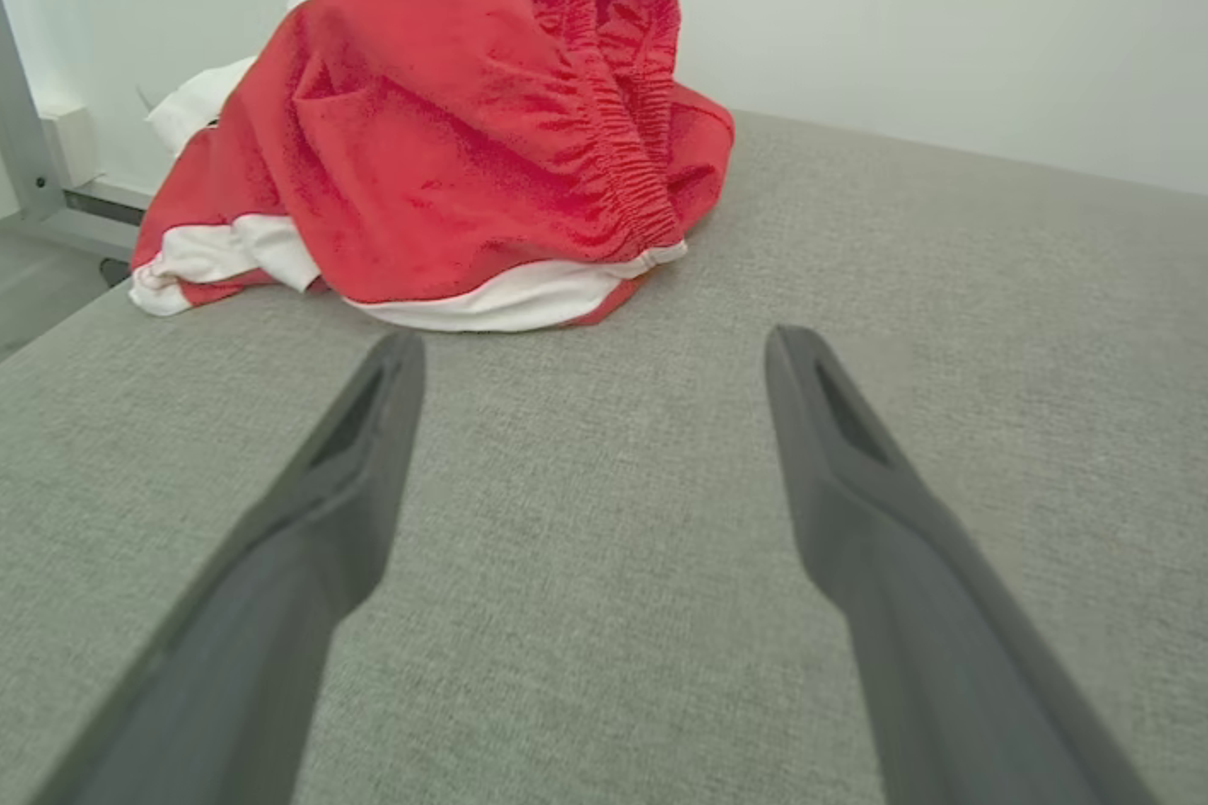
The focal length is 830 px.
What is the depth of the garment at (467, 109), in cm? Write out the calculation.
True span ~ 20.9 cm
Opposite edges: (228, 96), (731, 125)
Span in the image = sqrt((731 - 228)**2 + (125 - 96)**2) = 504 px
Depth = focal length * true span / span in the image = 830 * 20.9 / 504 = 34.4 cm
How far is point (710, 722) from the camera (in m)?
0.201
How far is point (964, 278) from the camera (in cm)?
33.9
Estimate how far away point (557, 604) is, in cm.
22.3
